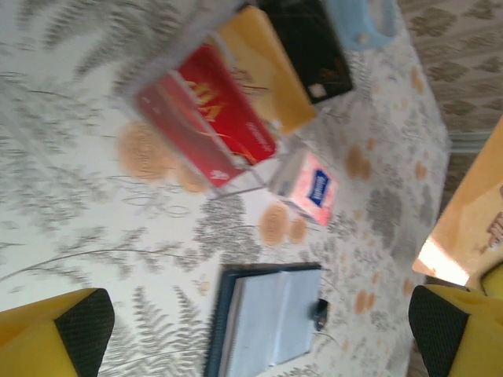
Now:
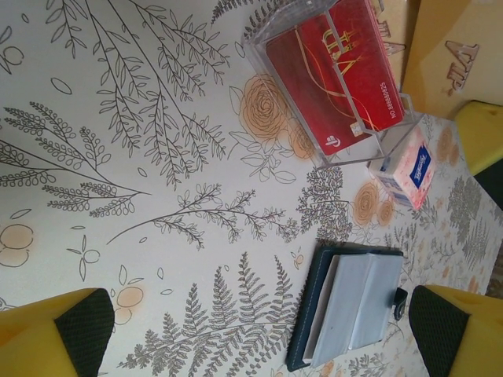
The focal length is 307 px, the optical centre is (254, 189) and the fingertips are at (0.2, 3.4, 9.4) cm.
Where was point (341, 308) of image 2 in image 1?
[255, 327]
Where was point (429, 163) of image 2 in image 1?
[327, 183]
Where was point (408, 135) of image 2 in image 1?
[301, 161]
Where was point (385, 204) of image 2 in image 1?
[295, 223]
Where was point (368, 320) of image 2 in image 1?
[291, 334]
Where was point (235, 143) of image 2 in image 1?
[116, 186]
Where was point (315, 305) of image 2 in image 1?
[224, 328]
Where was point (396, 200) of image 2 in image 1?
[305, 219]
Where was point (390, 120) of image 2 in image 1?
[263, 153]
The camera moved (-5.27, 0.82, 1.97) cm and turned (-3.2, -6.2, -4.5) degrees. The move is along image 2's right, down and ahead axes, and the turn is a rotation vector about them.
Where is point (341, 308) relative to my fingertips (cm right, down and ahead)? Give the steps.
In image 1: (255, 327)
Lens distortion: small
With the camera's turn undone = (255, 327) rotated by (3.2, 6.2, 4.5) degrees = (278, 308)
Parallax in x = 278 - 341 = -63 px
Pixels from centre = 278 - 254 = 24 px
Depth = (focal length · move right - pixels from centre · move ahead) / parallax = (307 · (-5.27) - 24 · 1.97) / (-63) = (-1617.89 - 47.28) / (-63) = -1665.17 / (-63) = 26.4 cm
Right of the camera ≈ 7.6 cm
Down from the camera ≈ 10.4 cm
From the fingertips = (right, down, depth) - fingertips = (7.6, 10.4, 26.4) - (0.2, 3.4, 9.4) = (7.4, 7.0, 17.0) cm
Between the fingers? no
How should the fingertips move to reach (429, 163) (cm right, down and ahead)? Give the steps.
In image 1: (327, 183)
Lens distortion: small
With the camera's turn undone = (327, 183) rotated by (3.2, 6.2, 4.5) degrees = (364, 173)
Parallax in x = 364 - 429 = -65 px
Pixels from centre = 364 - 254 = 110 px
Depth = (focal length · move right - pixels from centre · move ahead) / parallax = (307 · (-5.27) - 110 · 1.97) / (-65) = (-1617.89 - 216.7) / (-65) = -1834.59 / (-65) = 28.2 cm
Right of the camera ≈ 16.2 cm
Down from the camera ≈ -2.4 cm
From the fingertips = (right, down, depth) - fingertips = (16.2, -2.4, 28.2) - (0.2, 3.4, 9.4) = (16.0, -5.8, 18.8) cm
Between the fingers? no
